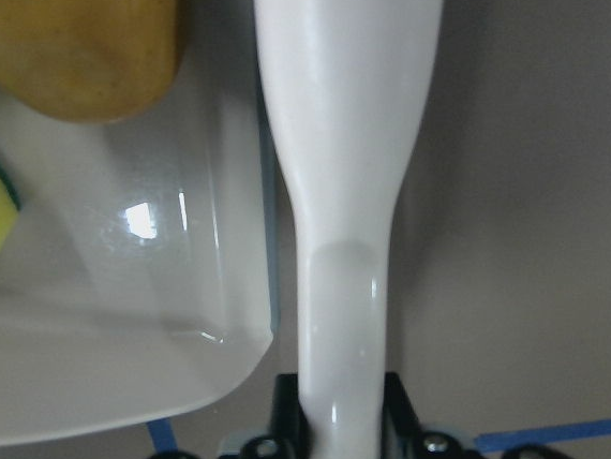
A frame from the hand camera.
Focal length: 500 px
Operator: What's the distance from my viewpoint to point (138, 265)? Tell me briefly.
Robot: Close to 7.3 inches.
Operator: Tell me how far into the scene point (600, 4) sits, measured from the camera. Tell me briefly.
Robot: Roughly 6.1 inches.
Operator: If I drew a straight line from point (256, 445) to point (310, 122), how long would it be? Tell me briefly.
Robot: About 2.9 inches.
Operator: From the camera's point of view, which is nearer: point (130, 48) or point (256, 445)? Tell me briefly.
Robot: The nearer one is point (256, 445).
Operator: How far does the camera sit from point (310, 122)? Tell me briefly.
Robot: Roughly 4.5 inches from the viewpoint.
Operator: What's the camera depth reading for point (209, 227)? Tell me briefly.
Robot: I'd estimate 7.1 inches.
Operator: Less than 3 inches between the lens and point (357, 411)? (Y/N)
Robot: N
